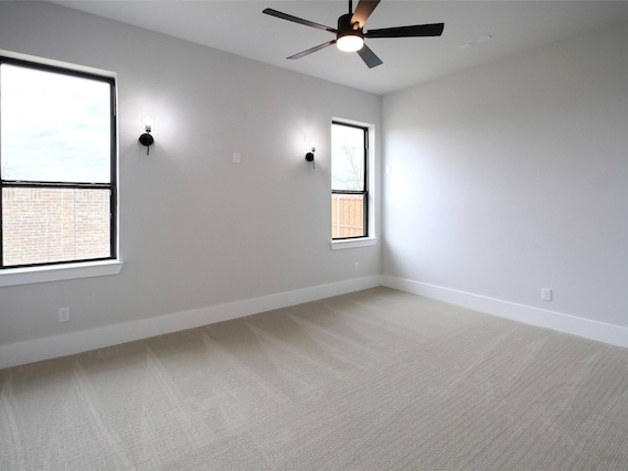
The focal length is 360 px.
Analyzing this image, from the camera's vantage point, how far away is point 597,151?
3538 millimetres

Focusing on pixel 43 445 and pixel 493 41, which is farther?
pixel 493 41

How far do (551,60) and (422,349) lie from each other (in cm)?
332

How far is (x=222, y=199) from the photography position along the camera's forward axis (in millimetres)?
4023

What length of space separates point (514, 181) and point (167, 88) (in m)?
3.97

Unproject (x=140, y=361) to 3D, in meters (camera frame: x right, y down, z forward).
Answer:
(-1.49, 1.08, 3.03)

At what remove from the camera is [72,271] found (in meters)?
3.13

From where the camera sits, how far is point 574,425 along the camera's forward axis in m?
2.19

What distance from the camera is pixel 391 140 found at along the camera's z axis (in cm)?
554

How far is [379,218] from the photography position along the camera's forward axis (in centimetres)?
574

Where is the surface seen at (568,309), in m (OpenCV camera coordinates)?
(2.68, 0.78, 3.77)

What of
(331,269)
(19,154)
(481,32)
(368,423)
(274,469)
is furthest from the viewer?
(331,269)

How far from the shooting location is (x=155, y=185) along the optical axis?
3556mm

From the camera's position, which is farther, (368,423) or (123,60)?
(123,60)

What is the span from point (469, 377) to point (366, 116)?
400 cm

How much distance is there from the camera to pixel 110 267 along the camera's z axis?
3.32m

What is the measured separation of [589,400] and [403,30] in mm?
2864

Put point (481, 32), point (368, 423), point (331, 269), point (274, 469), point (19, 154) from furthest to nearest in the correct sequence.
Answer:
point (331, 269)
point (481, 32)
point (19, 154)
point (368, 423)
point (274, 469)

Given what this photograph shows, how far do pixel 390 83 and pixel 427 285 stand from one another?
9.58 feet

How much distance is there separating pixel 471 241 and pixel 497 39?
2.30m

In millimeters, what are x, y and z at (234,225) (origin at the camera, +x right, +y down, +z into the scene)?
(-928, -116, 4130)

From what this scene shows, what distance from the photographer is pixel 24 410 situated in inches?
90.4
